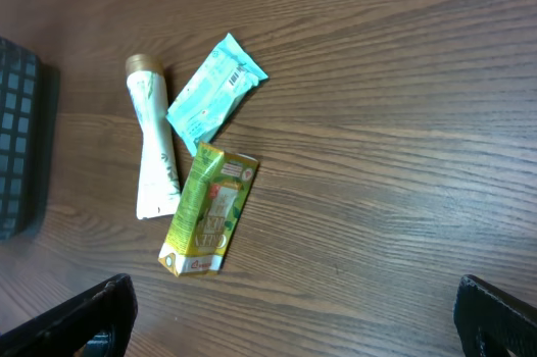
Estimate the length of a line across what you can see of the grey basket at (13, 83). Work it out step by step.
True span ≈ 33.4 cm
Edge pixels: (14, 44), (14, 234)
Span in the image = 234 - 44 = 190 px
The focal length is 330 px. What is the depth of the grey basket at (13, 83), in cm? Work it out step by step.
Distance = focal length * true span / span in the image = 330 * 33.4 / 190 = 58.0 cm
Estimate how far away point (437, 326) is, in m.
0.253
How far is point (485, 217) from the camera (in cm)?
24.7
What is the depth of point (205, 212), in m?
0.330
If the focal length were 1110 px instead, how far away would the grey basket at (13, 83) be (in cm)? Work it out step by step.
Distance = focal length * true span / span in the image = 1110 * 33.4 / 190 = 195.1 cm
